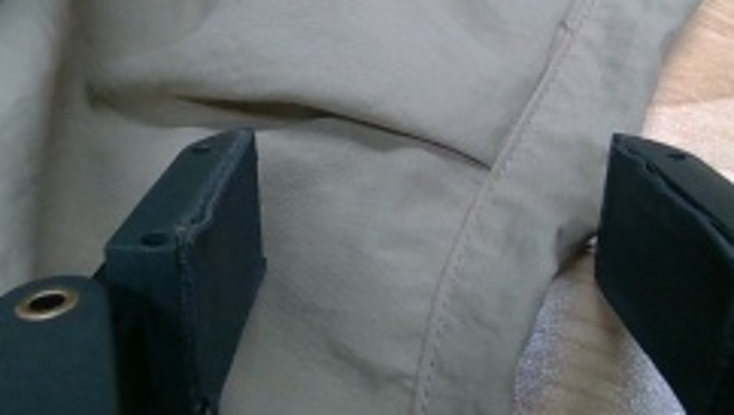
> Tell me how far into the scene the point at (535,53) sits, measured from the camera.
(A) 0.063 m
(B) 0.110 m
B
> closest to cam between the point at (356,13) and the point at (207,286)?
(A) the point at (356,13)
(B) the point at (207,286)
B
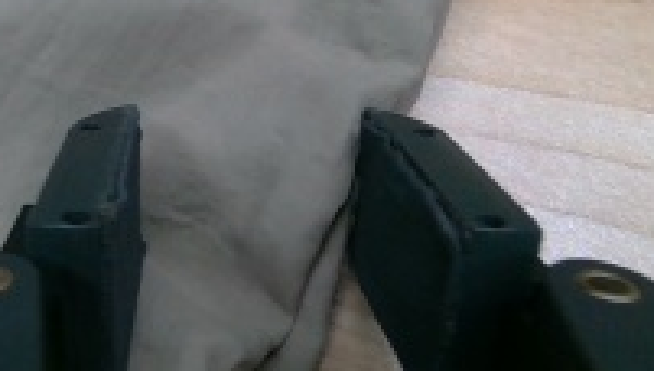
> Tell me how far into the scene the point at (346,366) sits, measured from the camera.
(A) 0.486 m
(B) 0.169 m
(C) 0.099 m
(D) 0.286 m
C
